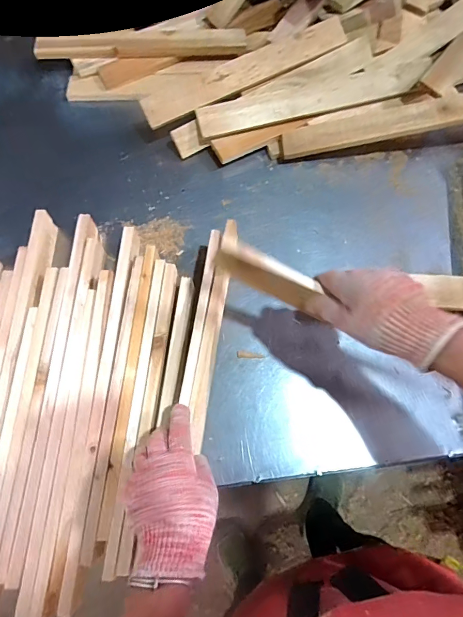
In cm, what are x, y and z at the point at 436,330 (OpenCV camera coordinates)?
(19.4, 2.1, 35.3)

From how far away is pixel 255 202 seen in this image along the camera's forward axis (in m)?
0.667

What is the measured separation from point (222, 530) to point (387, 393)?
81.6 cm

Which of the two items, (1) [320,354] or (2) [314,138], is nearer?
(1) [320,354]

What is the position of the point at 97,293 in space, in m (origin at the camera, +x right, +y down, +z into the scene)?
(-0.196, -0.022, 0.549)

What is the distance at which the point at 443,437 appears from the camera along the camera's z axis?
1.789ft

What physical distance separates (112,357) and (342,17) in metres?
0.824

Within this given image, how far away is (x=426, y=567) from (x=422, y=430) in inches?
8.78

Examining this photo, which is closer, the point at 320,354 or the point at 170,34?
the point at 320,354

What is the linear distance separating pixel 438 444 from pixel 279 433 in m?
0.231

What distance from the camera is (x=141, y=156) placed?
0.692 m

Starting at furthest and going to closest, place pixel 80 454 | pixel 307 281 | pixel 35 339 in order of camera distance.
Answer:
pixel 35 339
pixel 80 454
pixel 307 281

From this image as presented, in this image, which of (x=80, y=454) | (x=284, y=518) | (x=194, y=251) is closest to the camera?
(x=80, y=454)

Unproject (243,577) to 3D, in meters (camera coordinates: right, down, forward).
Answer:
(0.036, 0.791, 1.099)

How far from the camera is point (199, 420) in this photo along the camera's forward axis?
479 millimetres

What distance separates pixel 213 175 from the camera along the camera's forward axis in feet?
2.257

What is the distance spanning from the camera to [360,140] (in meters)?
0.683

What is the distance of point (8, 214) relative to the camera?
0.661 m

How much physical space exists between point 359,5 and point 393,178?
401 millimetres

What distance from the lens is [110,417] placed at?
49.7 cm

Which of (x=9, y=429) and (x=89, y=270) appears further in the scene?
(x=89, y=270)

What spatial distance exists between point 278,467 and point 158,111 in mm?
607

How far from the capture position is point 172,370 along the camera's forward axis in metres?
0.524
